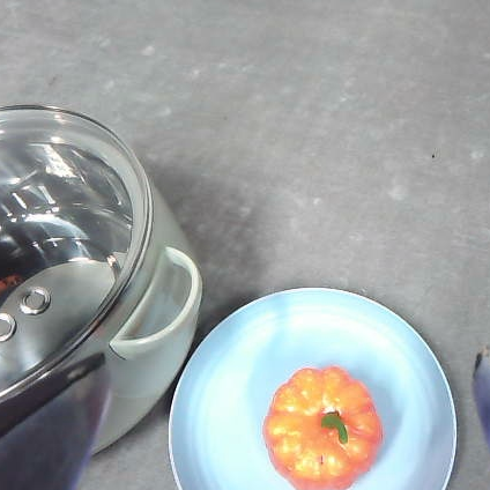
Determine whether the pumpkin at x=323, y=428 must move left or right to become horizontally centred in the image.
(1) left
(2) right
1
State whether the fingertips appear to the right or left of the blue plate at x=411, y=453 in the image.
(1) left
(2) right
1
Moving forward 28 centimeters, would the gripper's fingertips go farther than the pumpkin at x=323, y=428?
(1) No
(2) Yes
2
